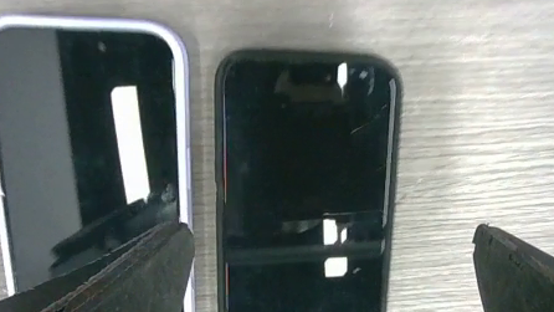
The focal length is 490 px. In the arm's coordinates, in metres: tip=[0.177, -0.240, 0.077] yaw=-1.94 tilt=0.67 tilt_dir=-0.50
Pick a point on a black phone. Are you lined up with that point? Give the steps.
Black phone: at (307, 131)
Spot straight below the gripper: (318, 196)
Error right in the image ≈ -0.005 m
Error up in the image ≈ 0.027 m
Image right, in the arm's axes = (cos(yaw), sin(yaw)) = (cos(-1.94), sin(-1.94)) = (-0.361, -0.933)
Image up, in the arm's axes = (-sin(yaw), cos(yaw)) = (0.933, -0.361)
Move = error right × image right + error up × image up = -0.005 × (-0.361, -0.933) + 0.027 × (0.933, -0.361) = (0.027, -0.005) m
Target = tip + move = (0.177, -0.240) + (0.027, -0.005) = (0.204, -0.245) m
Length of the move = √(0.027² + (-0.005)²) = 0.027 m
Lined up (within 0.02 m)? 0.027 ≥ 0.02, so no
